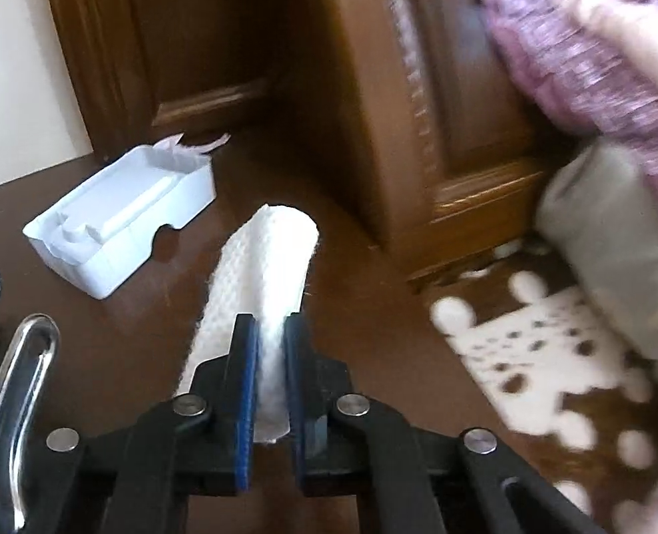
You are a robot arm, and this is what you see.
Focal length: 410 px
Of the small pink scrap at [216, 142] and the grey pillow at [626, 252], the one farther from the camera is the small pink scrap.
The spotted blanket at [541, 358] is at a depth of 24.0 centimeters.
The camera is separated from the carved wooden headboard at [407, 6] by 20.7 centimeters.
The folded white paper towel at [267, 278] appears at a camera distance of 12.3 centimeters.
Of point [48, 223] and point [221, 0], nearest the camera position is point [48, 223].
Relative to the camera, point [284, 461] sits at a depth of 14.5 centimeters.
